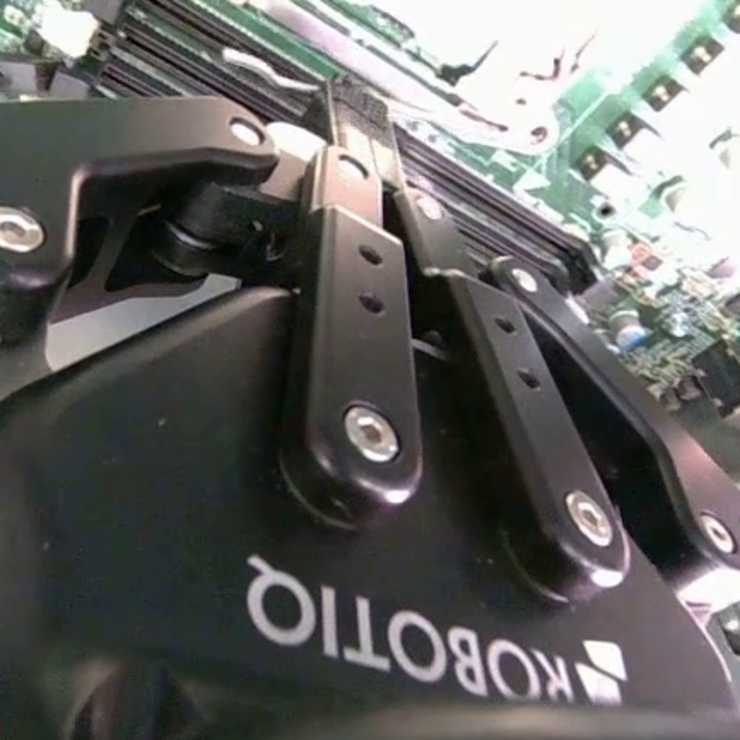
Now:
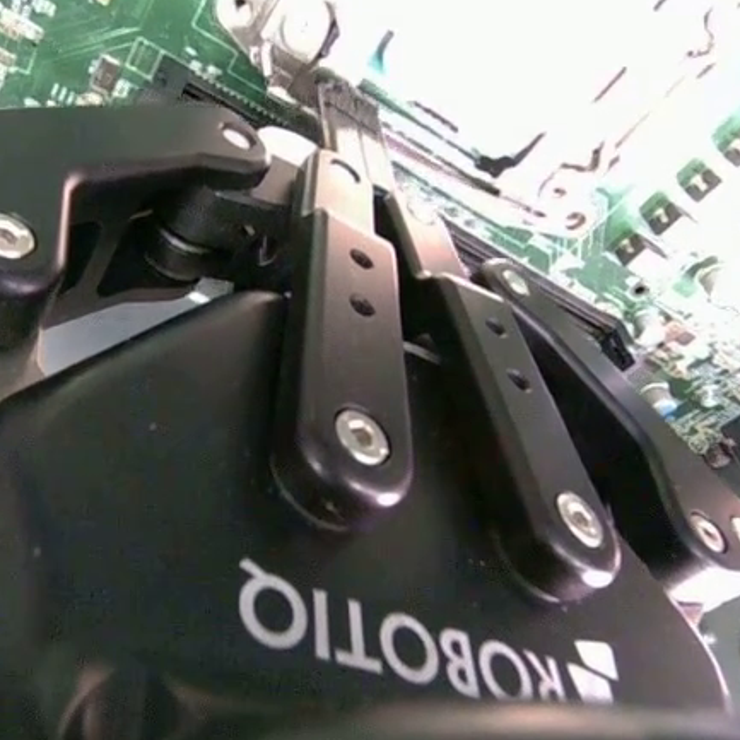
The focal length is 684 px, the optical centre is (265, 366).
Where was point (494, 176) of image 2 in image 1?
[453, 85]
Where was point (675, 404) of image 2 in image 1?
[645, 332]
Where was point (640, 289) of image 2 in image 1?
[606, 210]
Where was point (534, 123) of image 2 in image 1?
[491, 27]
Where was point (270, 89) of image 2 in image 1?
out of view
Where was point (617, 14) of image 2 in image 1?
out of view
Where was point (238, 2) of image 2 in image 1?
out of view
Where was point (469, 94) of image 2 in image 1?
out of view
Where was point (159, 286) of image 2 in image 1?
on the gripper
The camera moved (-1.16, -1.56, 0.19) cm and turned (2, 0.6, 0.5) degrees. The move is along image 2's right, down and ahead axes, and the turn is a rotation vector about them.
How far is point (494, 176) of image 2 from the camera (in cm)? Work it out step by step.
Match in image 1: (453, 85)
Lens distortion: small
Without the rotation = (453, 85) rotated by (-2, -0.6, -0.5) degrees = (441, 112)
Parallax in y = 112 - 176 = -64 px
Pixels from centre = 112 - 366 = -254 px
Depth = (focal length · move down - pixels from centre · move ahead) / parallax = (684 · (-1.56) - (-254) · 0.19) / (-64) = (-1067.04 - (-48.26)) / (-64) = -1018.78 / (-64) = 15.9 cm
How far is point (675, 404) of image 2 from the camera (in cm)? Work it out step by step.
Match in image 1: (645, 332)
Lens distortion: small
Without the rotation = (645, 332) rotated by (-2, -0.6, -0.5) degrees = (635, 353)
Parallax in y = 353 - 404 = -51 px
Pixels from centre = 353 - 366 = -13 px
Depth = (focal length · move down - pixels from centre · move ahead) / parallax = (684 · (-1.56) - (-13) · 0.19) / (-51) = (-1067.04 - (-2.47)) / (-51) = -1064.57 / (-51) = 20.9 cm
